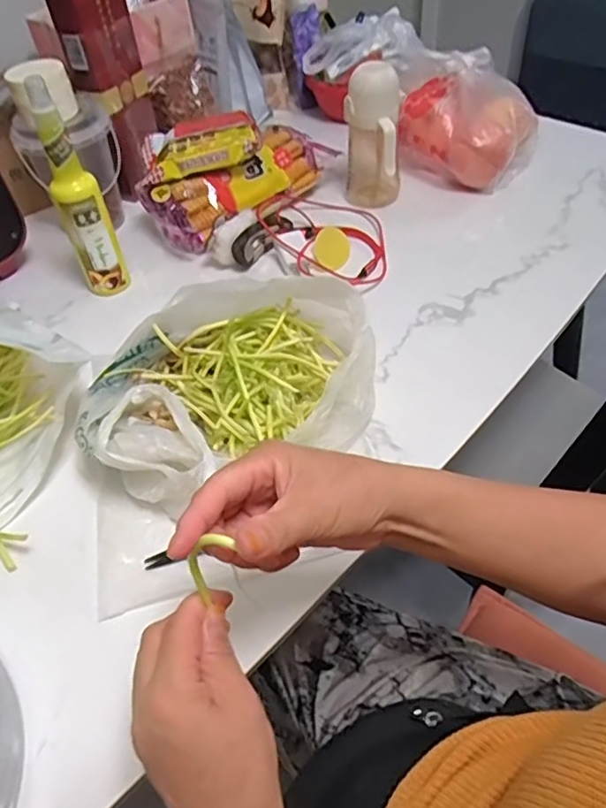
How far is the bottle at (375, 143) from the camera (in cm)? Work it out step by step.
Endpoints: (372, 60), (371, 208)
Real span ≈ 19.4 cm
Span in the image = √((372 - 371)² + (208 - 60)²) = 148 px
Focal length ≈ 590 px
Depth = focal length × real span / span in the image = 590 × 19.4 / 148 = 77.3 cm
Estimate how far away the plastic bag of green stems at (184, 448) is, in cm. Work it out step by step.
Endpoints: (79, 443), (370, 326)
Real span ≈ 28.7 cm
Span in the image = √((370 - 79)² + (443 - 326)²) = 314 px
Depth = focal length × real span / span in the image = 590 × 28.7 / 314 = 53.9 cm
